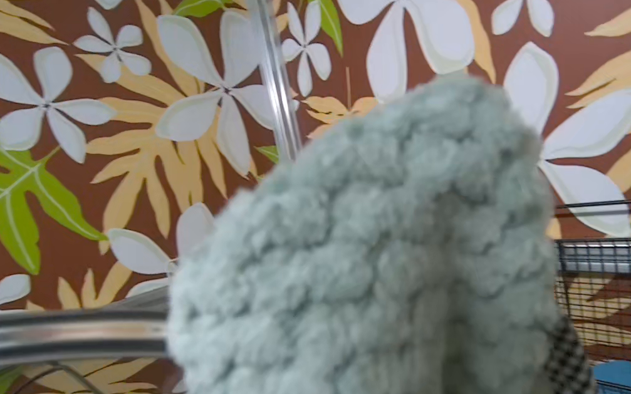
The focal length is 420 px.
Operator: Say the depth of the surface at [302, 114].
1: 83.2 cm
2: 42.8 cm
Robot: 1
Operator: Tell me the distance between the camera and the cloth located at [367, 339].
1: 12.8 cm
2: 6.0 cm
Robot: 2
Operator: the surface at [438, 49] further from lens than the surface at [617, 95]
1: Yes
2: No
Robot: 1
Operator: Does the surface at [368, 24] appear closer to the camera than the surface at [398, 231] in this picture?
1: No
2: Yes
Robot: 1
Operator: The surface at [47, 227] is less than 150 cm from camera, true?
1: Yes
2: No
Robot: 1
